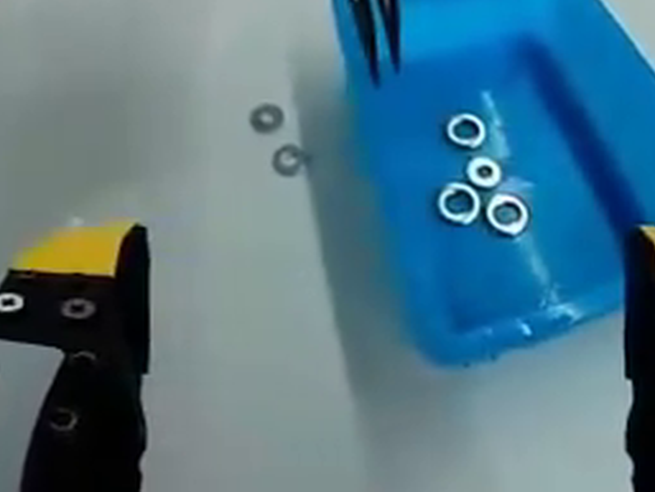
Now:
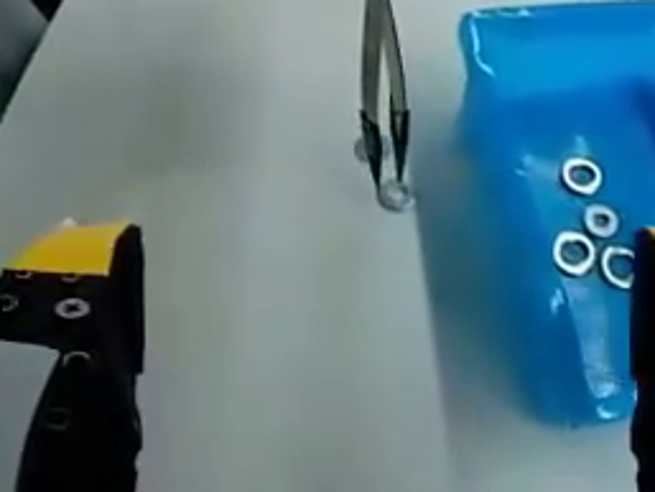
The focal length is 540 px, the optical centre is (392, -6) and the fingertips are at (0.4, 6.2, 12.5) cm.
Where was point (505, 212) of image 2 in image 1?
[389, 168]
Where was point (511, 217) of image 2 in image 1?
[395, 172]
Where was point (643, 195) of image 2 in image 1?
[528, 147]
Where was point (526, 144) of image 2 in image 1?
[409, 102]
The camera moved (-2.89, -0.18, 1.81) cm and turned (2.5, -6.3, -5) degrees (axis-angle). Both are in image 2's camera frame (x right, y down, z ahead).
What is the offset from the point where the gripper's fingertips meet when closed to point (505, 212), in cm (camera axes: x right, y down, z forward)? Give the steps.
In image 1: (389, 168)
Lens distortion: too large to triangulate
Estimated depth ≈ 17.6 cm
Right of the camera ≈ 4.0 cm
Down from the camera ≈ 7.7 cm
From the fingertips = (right, down, depth) − fingertips = (4.0, 7.7, 17.6) − (0.4, 6.2, 12.5) = (3.6, 1.5, 5.1) cm
Between the fingers? no
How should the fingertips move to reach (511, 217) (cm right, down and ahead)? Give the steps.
In image 1: (395, 172)
Lens distortion: too large to triangulate
Estimated depth ≈ 17.0 cm
Right of the camera ≈ 4.1 cm
Down from the camera ≈ 7.6 cm
From the fingertips = (right, down, depth) − fingertips = (4.1, 7.6, 17.0) − (0.4, 6.2, 12.5) = (3.7, 1.4, 4.5) cm
Between the fingers? no
